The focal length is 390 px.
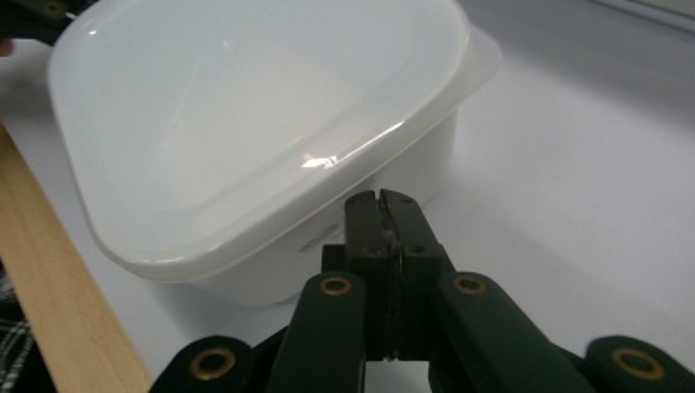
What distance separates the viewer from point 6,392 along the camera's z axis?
0.219 meters

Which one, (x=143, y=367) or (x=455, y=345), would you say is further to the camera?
(x=143, y=367)

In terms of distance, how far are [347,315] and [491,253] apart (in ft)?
0.291

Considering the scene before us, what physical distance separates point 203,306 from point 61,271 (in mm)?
93

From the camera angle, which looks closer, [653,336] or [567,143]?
[653,336]

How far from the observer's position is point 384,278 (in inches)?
3.05

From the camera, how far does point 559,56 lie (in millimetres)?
166

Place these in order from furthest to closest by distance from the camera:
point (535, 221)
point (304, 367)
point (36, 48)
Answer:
1. point (36, 48)
2. point (535, 221)
3. point (304, 367)

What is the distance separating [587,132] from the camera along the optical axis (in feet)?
0.484

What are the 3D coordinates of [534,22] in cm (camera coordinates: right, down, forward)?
(8.5, -7.9, 17.6)

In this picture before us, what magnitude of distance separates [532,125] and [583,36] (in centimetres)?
5.2

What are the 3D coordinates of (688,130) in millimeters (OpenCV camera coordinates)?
(123, -24, 139)

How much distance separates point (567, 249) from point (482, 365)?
96 mm

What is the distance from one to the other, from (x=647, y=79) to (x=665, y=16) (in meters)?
0.029

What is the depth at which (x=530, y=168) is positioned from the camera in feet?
0.480

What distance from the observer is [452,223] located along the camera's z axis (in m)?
0.144

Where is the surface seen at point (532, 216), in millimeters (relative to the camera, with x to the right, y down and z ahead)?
(66, 7, 138)

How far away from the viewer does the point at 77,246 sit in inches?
6.99

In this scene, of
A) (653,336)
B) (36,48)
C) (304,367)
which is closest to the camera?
(304,367)

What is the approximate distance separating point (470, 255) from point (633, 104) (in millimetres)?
88

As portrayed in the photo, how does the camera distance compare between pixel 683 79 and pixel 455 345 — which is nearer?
pixel 455 345

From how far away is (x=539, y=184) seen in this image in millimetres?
143

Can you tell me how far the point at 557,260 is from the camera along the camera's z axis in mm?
130
